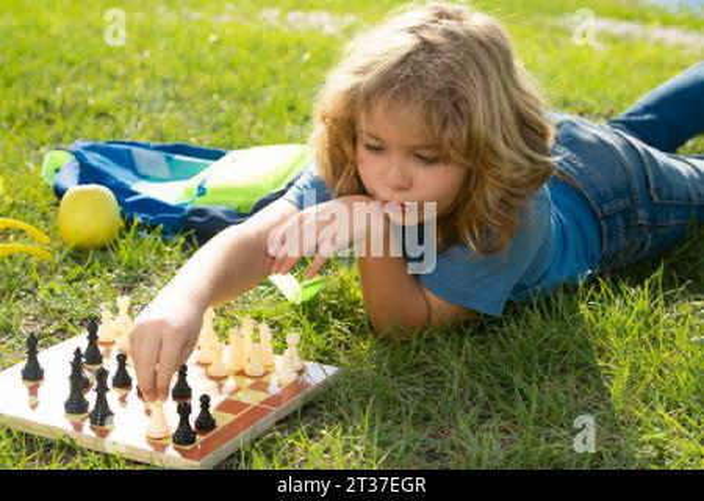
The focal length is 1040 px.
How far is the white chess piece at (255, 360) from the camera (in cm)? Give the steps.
Edge pixels: (254, 342), (254, 377)
True span ≈ 6.9 cm
Span in the image = 377 - 342 = 35 px
Distance from the camera = focal length · true span / span in the image = 1040 · 6.9 / 35 = 205.0 cm
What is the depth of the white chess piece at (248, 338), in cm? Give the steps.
Edge pixels: (247, 315), (247, 359)
True span ≈ 9.2 cm
Span in the image = 359 - 315 = 44 px
Distance from the camera = focal length · true span / span in the image = 1040 · 9.2 / 44 = 217.5 cm
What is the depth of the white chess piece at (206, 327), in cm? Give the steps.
Edge pixels: (212, 307), (203, 347)
True span ≈ 8.5 cm
Span in the image = √((212 - 203)² + (347 - 307)²) = 41 px
Distance from the camera = focal length · true span / span in the image = 1040 · 8.5 / 41 = 215.6 cm
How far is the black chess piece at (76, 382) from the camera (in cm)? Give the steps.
Edge pixels: (76, 348), (76, 416)
True span ≈ 12.4 cm
Span in the image = 416 - 348 = 68 px
Distance from the camera = focal length · true span / span in the image = 1040 · 12.4 / 68 = 189.6 cm
